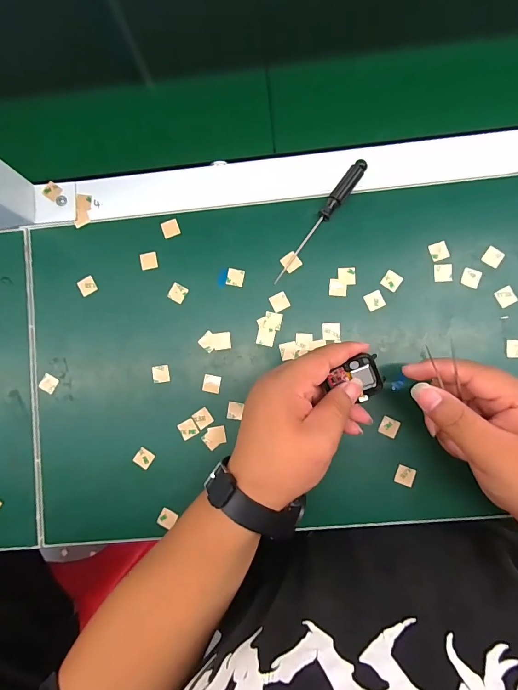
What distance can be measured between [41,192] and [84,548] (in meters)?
1.125

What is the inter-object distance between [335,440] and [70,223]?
1.022 ft

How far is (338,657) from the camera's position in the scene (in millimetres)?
206

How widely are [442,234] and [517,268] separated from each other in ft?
0.233

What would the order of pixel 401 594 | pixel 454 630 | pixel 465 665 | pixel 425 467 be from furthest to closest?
pixel 425 467 → pixel 401 594 → pixel 454 630 → pixel 465 665

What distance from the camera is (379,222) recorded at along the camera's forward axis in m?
0.329

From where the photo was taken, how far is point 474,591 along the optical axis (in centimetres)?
24.3

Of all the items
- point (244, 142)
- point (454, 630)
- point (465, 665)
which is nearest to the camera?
point (465, 665)

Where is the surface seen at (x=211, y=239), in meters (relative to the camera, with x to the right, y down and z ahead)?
(-0.044, -0.100, 0.340)

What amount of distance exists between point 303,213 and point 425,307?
139 mm

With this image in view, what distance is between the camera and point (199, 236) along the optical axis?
0.341 metres

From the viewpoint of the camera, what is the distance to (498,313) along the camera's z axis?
32.1 centimetres

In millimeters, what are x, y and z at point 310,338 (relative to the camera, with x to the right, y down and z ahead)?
(47, -6, 330)

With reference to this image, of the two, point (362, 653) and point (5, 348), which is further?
point (5, 348)

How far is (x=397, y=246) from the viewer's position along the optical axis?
0.329 metres

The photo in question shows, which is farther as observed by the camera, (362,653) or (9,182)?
(9,182)

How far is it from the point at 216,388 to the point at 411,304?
19.1 centimetres

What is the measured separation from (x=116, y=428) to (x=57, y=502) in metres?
0.088

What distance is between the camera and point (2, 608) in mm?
506

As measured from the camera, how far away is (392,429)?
32.0 centimetres

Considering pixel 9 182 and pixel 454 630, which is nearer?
pixel 454 630

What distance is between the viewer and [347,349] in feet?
0.895

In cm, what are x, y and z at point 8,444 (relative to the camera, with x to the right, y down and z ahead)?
(-23.4, 9.4, 33.9)
